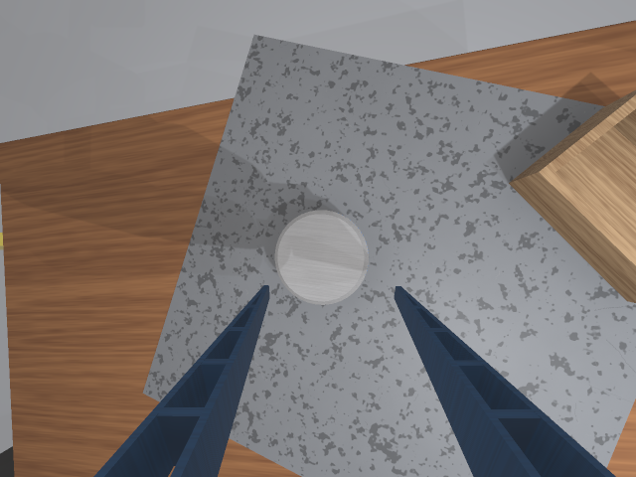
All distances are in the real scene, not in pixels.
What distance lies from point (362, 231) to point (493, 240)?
0.119 m

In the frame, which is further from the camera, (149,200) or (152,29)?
(152,29)

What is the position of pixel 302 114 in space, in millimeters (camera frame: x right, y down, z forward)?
(-16, -130, 243)

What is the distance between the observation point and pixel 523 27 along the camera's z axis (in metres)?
1.040

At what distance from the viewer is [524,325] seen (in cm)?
20.8

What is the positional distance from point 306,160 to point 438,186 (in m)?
0.133

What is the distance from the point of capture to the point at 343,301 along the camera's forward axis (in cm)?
23.5

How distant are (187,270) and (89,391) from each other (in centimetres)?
20.3

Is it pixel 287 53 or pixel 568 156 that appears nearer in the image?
pixel 568 156

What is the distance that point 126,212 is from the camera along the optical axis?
279 mm

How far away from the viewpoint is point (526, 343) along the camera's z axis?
208 mm

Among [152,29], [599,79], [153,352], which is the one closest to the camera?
[599,79]

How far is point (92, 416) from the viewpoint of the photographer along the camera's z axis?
28.5 cm

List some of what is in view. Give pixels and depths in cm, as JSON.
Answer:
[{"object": "can", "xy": [321, 257], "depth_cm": 20.3}]

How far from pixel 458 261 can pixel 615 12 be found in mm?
1682

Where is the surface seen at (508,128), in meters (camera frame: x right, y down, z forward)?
(0.174, -0.100, 0.211)

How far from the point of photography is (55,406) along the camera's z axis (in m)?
0.295

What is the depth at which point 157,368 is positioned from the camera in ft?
0.883
